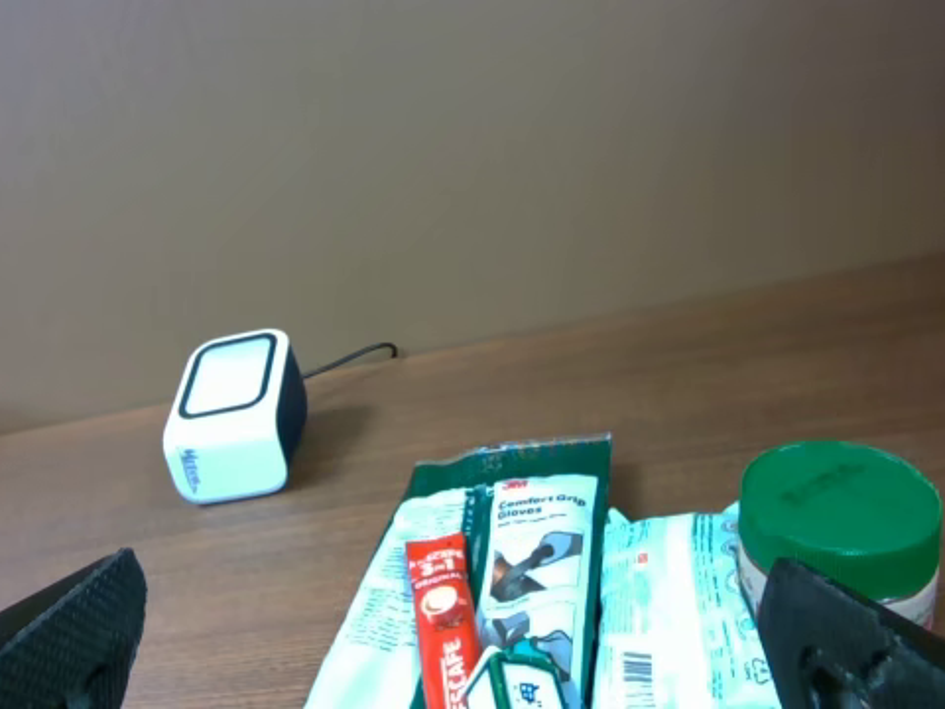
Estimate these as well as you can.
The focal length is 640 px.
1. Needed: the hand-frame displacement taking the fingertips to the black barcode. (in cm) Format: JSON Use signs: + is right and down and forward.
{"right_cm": 7.5, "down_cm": 15.1, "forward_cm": 11.3}
